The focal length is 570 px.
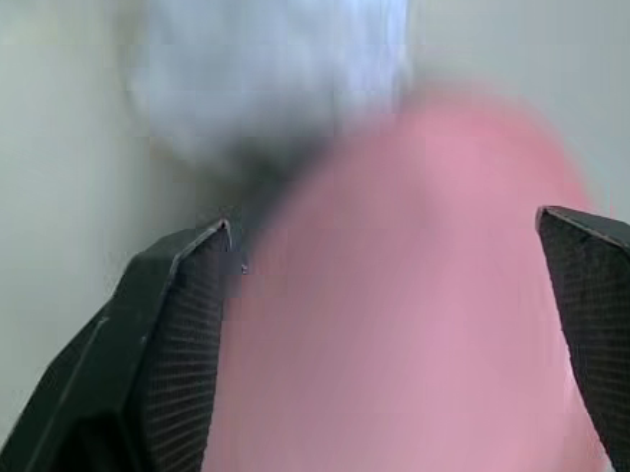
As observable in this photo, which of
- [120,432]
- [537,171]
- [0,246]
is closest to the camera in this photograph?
[120,432]

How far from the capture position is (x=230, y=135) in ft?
0.516

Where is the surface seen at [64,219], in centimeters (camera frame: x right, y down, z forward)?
(-6.4, -0.4, 14.6)

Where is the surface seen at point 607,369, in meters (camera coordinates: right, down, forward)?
(0.040, 0.018, 0.078)

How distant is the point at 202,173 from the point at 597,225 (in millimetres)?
105

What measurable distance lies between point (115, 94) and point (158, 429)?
110 mm

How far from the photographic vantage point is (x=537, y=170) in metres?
0.248

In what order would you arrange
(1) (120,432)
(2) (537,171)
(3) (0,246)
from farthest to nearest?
(2) (537,171), (3) (0,246), (1) (120,432)

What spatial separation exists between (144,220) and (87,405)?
10.1 cm

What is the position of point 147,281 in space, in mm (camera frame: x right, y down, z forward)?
(-21, 6, 72)

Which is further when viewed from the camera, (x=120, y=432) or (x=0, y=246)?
(x=0, y=246)

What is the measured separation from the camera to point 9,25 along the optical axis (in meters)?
0.138

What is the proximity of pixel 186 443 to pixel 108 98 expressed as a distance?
0.106m

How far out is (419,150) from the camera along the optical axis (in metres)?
0.191

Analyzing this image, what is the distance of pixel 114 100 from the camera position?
15.1cm

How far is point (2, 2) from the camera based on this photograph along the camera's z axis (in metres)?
0.138

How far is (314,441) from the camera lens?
0.177 m

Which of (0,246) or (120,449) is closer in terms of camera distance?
(120,449)

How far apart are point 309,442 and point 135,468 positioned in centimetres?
12.0

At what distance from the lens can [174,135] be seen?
0.156m

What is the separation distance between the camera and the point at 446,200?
8.10 inches

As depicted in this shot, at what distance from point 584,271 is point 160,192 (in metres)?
0.111
